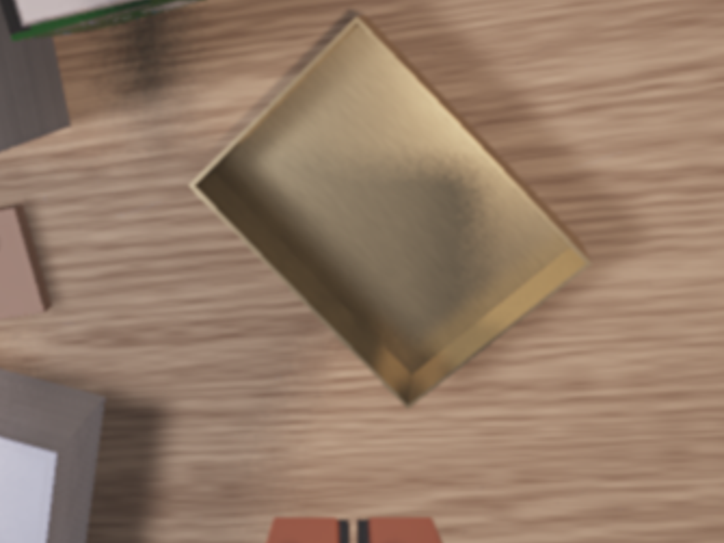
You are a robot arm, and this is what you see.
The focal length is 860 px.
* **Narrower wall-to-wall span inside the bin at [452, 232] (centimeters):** 11.5
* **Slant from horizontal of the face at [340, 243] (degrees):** 0
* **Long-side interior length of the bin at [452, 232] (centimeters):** 15.7
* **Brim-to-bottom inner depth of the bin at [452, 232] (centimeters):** 3.6
